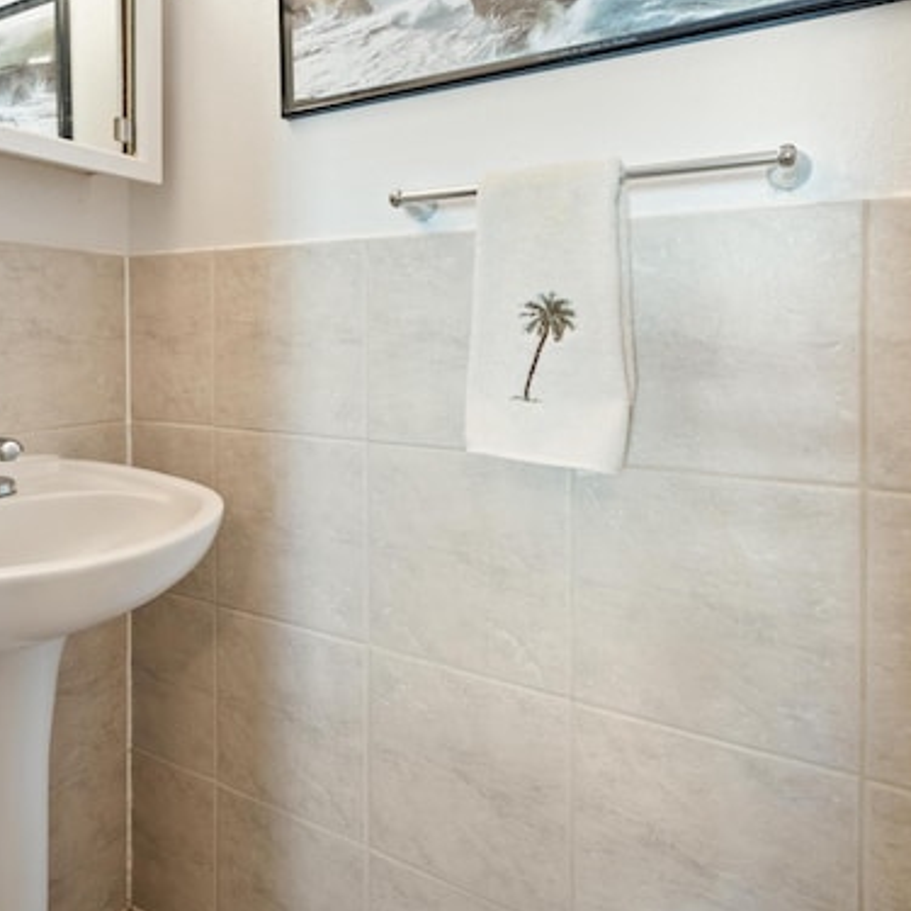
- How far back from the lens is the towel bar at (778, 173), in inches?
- 40.8 inches
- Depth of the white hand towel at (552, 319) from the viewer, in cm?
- 109.0 centimetres
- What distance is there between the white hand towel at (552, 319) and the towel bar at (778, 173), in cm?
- 31.6 centimetres
